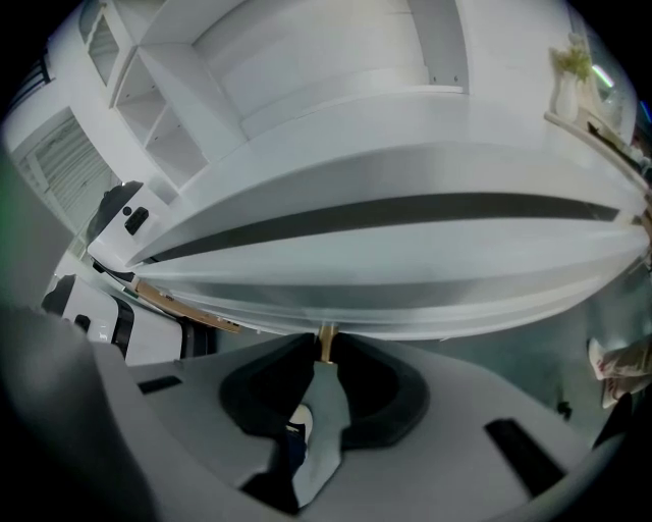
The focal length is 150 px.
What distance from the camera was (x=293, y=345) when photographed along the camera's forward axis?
8.2 centimetres
